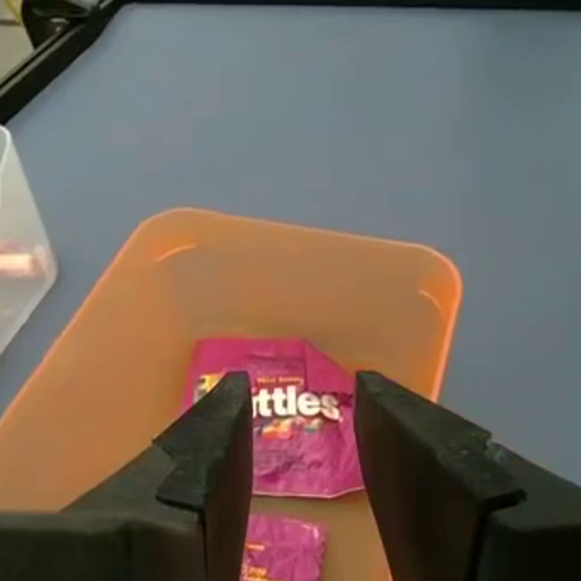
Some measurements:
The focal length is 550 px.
Prompt: To center the gripper on the orange bin seen at x=417, y=289, go left or right?
(1) left
(2) right
Response: 2

Prompt: distance camera the orange bin seen at x=417, y=289
(1) 0.41m
(2) 0.10m
(3) 0.05m
(4) 0.20m
Response: 4

